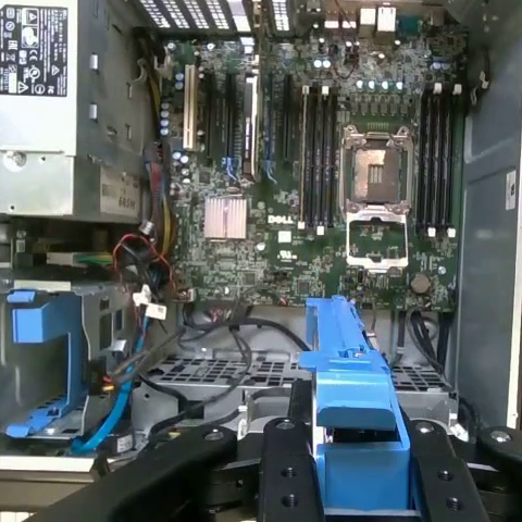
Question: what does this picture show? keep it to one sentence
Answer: a robot gripper is holding a blue plastic part over an open computer case with a circuit board, cables and metal bays inside.

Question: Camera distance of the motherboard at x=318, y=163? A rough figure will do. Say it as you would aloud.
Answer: Forty-five centimetres.

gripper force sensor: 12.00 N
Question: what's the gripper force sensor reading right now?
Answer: the gripper force sensor reads 12.00 N.

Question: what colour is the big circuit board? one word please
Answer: green

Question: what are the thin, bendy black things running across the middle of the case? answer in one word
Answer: cables

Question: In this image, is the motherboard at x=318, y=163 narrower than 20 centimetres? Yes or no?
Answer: No.

